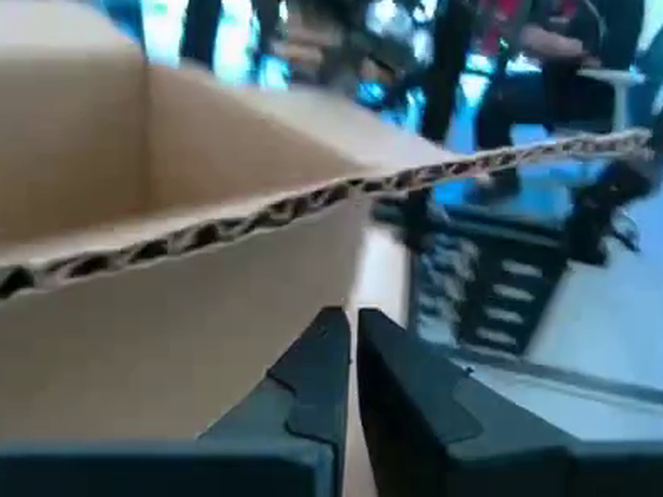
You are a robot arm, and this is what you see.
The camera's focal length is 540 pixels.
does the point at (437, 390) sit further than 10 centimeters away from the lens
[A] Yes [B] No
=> [B] No
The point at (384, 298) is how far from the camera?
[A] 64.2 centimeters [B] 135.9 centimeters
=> [A] 64.2 centimeters
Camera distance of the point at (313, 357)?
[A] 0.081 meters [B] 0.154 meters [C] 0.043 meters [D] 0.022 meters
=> [A] 0.081 meters
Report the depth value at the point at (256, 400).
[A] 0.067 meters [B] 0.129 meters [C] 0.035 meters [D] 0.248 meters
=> [A] 0.067 meters
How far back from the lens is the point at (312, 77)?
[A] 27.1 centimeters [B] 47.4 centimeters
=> [B] 47.4 centimeters
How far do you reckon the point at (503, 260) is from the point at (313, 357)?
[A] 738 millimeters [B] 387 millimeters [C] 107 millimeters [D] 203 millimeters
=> [A] 738 millimeters
